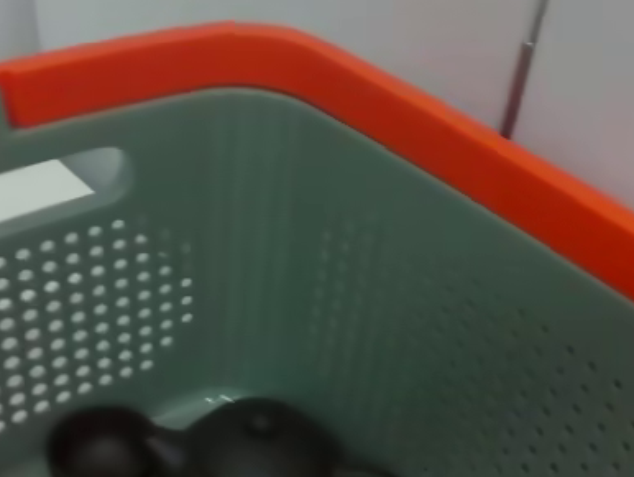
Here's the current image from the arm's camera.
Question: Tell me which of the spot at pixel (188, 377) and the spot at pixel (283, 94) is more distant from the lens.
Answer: spot at pixel (188, 377)

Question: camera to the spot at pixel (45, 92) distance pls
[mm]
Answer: 363

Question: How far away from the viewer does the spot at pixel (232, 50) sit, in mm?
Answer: 398

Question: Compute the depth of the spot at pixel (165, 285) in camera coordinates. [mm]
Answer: 442

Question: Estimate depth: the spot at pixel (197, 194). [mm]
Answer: 423

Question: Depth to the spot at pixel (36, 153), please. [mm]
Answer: 370

